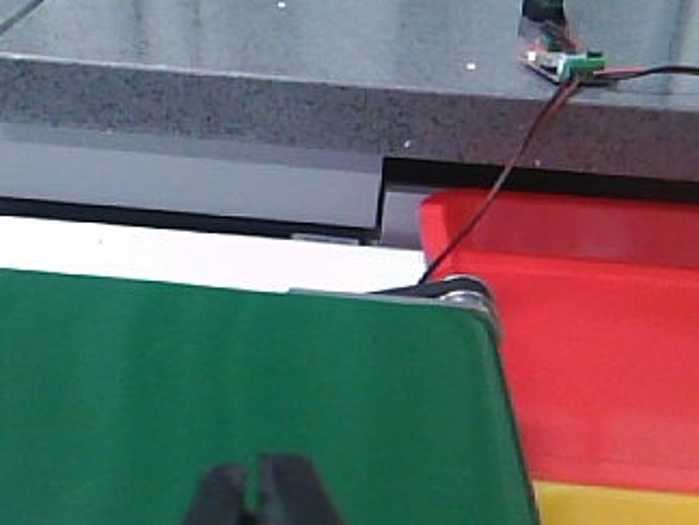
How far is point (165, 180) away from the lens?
59.8cm

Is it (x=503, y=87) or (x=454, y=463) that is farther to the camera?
(x=503, y=87)

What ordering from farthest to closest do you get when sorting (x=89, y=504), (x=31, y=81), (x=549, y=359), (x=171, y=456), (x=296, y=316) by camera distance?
(x=31, y=81) → (x=549, y=359) → (x=296, y=316) → (x=171, y=456) → (x=89, y=504)

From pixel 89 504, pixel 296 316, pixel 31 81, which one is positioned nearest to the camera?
pixel 89 504

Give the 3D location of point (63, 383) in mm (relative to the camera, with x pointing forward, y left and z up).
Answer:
(329, 90, -38)

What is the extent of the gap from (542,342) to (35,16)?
0.356 metres

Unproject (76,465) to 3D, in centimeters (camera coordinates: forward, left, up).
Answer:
(29.4, 7.7, -5.7)

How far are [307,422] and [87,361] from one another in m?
0.076

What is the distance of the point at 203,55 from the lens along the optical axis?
585 millimetres

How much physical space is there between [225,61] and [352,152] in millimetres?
87

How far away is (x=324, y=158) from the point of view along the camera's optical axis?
23.22 inches

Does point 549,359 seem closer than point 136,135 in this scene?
Yes

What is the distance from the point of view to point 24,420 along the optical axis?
0.310 meters

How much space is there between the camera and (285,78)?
1.838 ft

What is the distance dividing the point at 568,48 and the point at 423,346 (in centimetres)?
28.4

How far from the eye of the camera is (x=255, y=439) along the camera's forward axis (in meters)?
0.314

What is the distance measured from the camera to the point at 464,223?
0.593m

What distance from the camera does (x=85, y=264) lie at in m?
0.552

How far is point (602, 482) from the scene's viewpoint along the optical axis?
378 mm

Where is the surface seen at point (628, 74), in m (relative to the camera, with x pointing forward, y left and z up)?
(0.588, -0.148, 0.101)

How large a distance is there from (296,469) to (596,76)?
50.3cm

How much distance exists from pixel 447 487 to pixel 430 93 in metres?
0.296

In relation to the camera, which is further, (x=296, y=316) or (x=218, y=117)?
(x=218, y=117)
